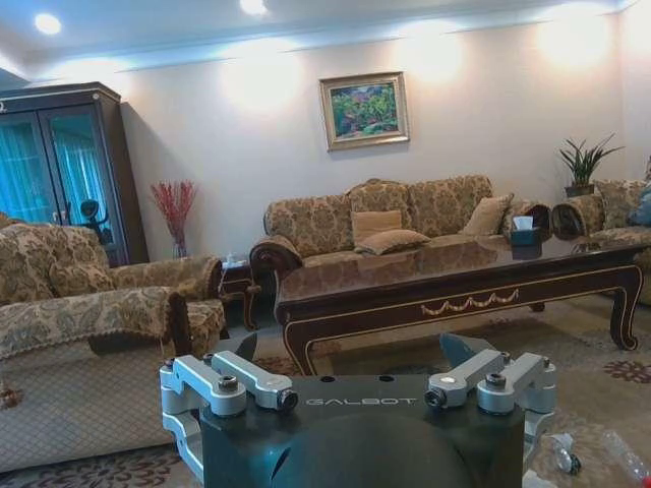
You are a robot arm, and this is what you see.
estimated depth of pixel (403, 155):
3829 mm
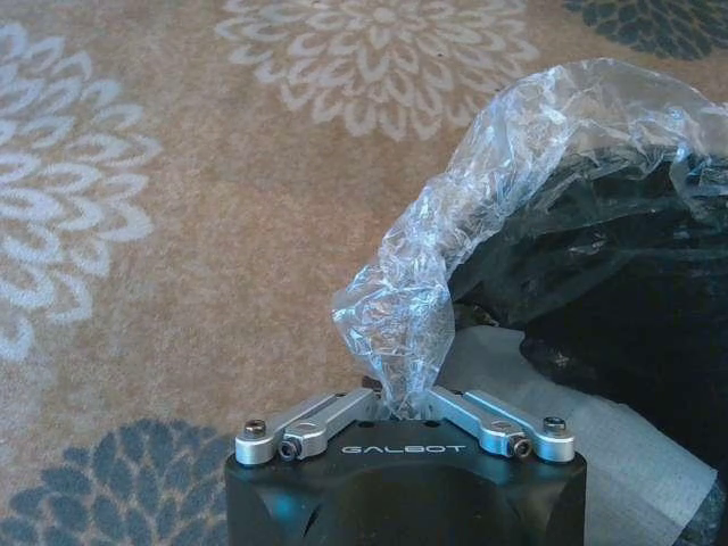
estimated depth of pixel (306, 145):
528 mm
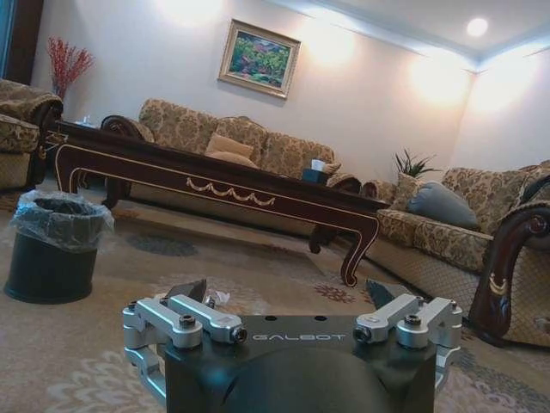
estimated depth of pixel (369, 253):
2684 mm
